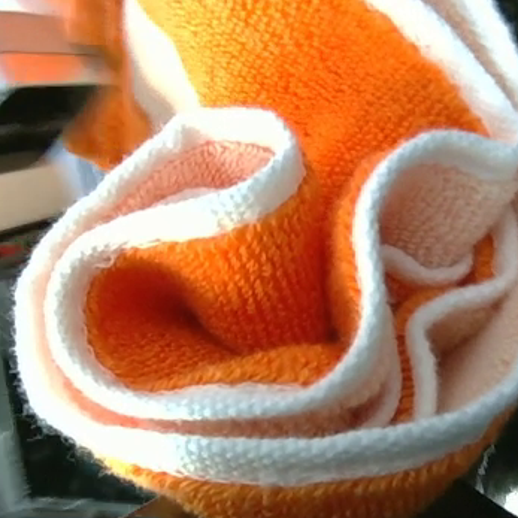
What's the fingertip-to-target distance if the target is the coiled orange towel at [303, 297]?
approximately 8.1 cm

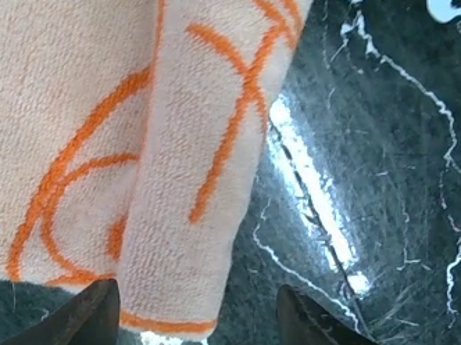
What's the fingertip-to-target distance if the target is the towel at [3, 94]?
approximately 9.1 cm

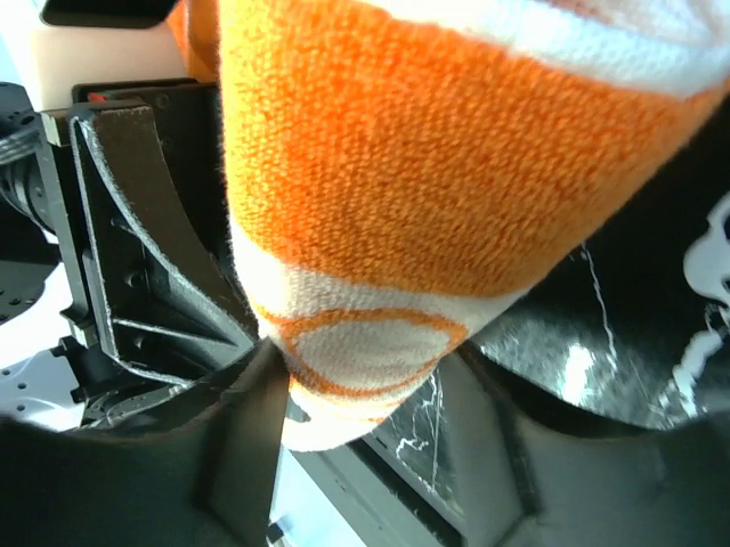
What's the fingertip-to-target distance if the target is the coiled orange towel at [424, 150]?
approximately 9.3 cm

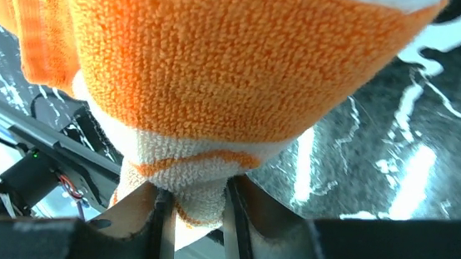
What's the fingertip-to-target distance if the target is the towel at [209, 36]?
approximately 9.5 cm

